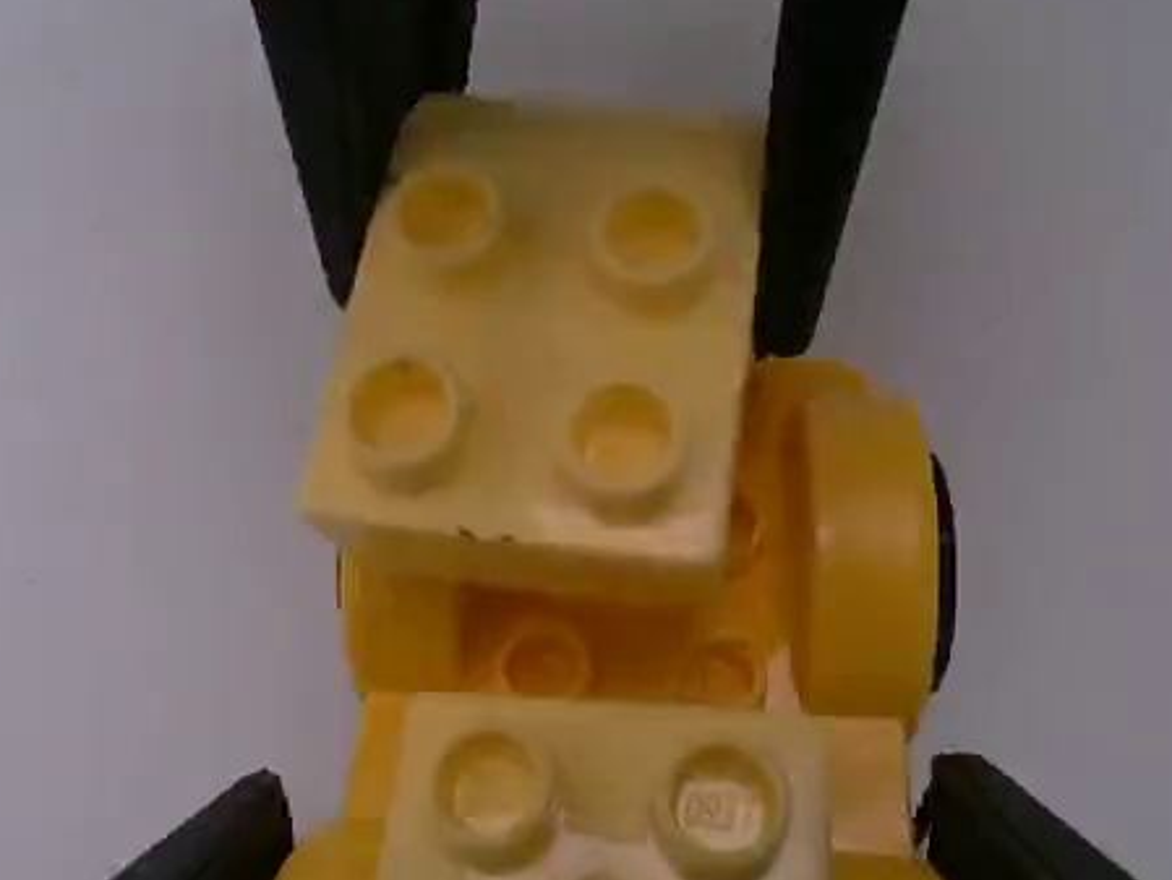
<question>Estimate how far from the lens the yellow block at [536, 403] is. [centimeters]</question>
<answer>Looks like 7.5 cm.</answer>
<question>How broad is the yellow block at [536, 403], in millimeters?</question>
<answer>Approximately 31 mm.</answer>
